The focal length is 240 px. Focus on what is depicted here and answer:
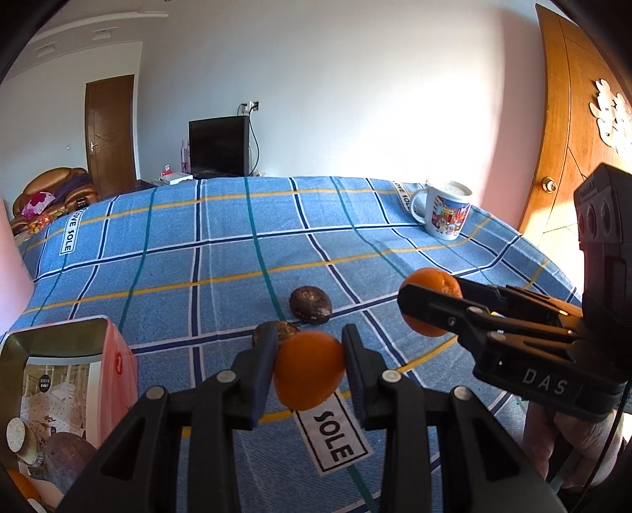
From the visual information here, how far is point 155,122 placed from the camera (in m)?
2.310

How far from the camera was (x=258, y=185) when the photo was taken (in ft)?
1.208

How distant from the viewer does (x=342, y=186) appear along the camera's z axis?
0.416 metres

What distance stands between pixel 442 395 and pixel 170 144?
3.158m

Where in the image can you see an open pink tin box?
(59, 395)

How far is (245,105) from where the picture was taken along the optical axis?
138.5cm

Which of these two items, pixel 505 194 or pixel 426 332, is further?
pixel 505 194

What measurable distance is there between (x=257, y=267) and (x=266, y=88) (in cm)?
158.4

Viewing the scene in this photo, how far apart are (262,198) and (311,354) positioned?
0.307 m

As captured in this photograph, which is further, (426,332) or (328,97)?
(328,97)

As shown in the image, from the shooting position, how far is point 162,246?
279 millimetres

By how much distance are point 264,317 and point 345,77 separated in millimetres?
1334

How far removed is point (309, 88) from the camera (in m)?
1.118

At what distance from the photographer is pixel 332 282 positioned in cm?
26.4

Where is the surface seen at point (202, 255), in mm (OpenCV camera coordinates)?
(-133, -18, 281)

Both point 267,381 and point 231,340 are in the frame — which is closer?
point 267,381

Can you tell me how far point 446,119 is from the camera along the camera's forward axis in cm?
80.8

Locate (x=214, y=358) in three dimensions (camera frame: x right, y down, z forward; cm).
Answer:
(-7.2, 6.8, 16.6)
